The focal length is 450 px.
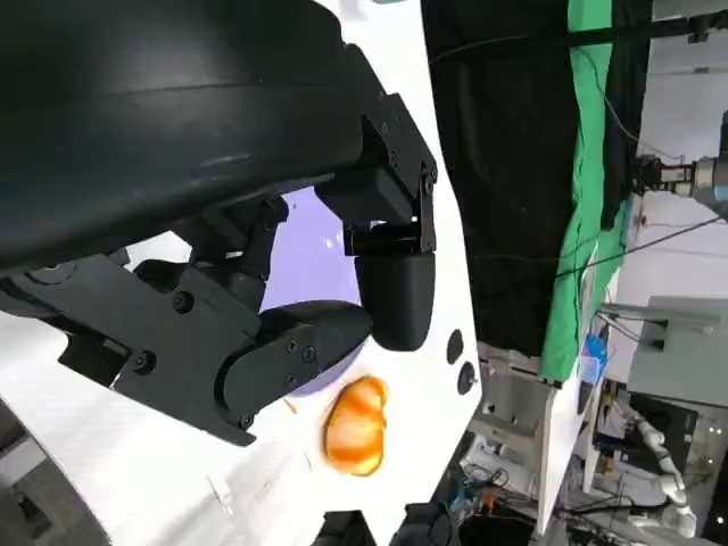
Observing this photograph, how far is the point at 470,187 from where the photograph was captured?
0.992 m

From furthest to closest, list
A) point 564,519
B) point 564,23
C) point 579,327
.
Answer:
point 564,519
point 579,327
point 564,23

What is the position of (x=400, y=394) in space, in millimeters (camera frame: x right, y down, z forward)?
(40, 156, 584)

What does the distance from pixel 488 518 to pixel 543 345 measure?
5.506ft

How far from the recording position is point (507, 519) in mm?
2277

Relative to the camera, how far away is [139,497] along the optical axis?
0.291m

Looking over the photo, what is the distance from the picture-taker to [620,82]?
0.994 meters

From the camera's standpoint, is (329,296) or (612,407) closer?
(329,296)

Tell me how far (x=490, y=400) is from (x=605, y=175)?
6.255 feet

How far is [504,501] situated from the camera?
2.333 metres

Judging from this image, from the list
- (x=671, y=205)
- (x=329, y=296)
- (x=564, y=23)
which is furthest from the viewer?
(x=671, y=205)

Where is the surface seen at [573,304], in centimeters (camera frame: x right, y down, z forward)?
(45.7, 6.6, 100.0)

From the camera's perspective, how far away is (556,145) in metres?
0.862

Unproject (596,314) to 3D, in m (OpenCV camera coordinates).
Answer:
(0.779, 0.137, 1.532)

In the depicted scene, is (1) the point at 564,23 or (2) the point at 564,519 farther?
(2) the point at 564,519

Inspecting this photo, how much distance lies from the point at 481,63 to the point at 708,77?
1.300 meters

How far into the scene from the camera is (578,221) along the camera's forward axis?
916mm

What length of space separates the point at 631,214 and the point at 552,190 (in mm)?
791

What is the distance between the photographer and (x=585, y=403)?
4.866ft

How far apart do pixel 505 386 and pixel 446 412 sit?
2314 mm

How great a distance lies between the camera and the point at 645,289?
2045 mm

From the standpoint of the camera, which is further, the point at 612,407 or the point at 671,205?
the point at 612,407

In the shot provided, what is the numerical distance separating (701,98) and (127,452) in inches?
82.79
